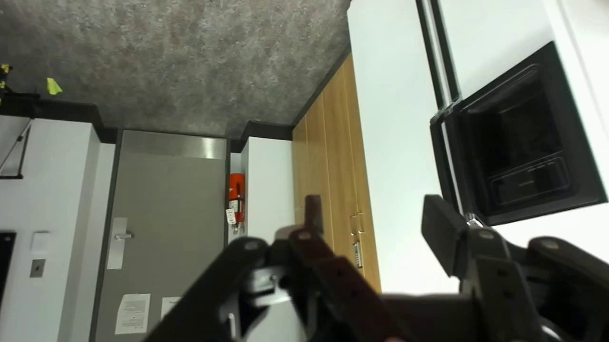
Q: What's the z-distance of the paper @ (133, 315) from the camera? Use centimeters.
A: It's 277 centimeters away.
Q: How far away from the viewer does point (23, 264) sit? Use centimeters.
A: I'd say 249 centimeters.
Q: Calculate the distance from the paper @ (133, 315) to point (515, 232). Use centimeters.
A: It comes to 287 centimeters.
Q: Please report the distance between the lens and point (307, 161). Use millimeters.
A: It's about 2598 millimeters away.
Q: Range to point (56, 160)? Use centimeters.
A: Point (56, 160) sits about 279 centimeters away.
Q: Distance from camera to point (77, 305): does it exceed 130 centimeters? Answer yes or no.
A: Yes.
